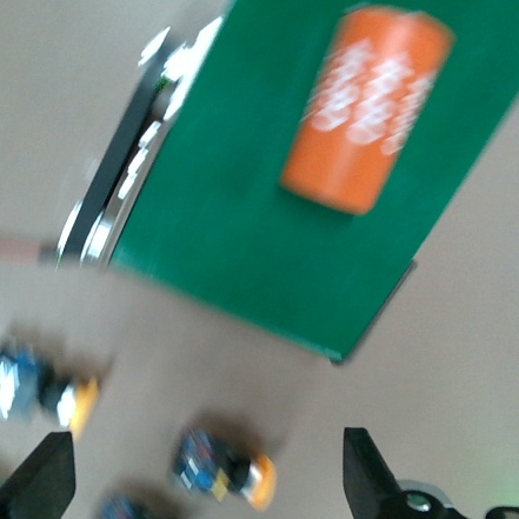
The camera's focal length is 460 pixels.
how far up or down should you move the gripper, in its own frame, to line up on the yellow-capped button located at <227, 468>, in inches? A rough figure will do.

down: 4 inches

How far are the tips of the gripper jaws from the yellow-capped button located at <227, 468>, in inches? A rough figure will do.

8 inches

